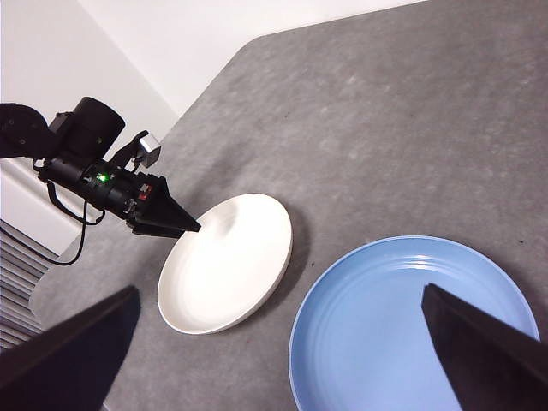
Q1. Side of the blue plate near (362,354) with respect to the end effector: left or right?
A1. right

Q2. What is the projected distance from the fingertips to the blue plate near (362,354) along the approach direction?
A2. 16.5 centimeters

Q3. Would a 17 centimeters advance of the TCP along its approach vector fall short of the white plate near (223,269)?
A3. yep

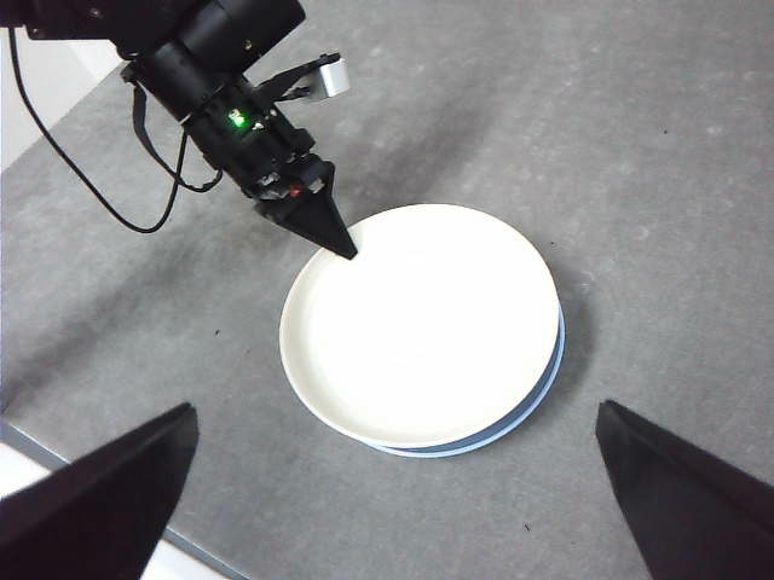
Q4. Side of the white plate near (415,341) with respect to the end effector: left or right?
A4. right

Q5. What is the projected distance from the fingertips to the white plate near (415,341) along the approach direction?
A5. 27.4 centimeters

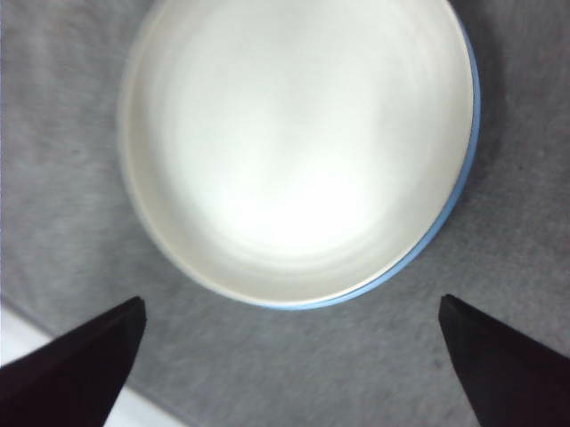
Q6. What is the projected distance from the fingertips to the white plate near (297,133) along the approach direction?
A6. 14.4 centimeters

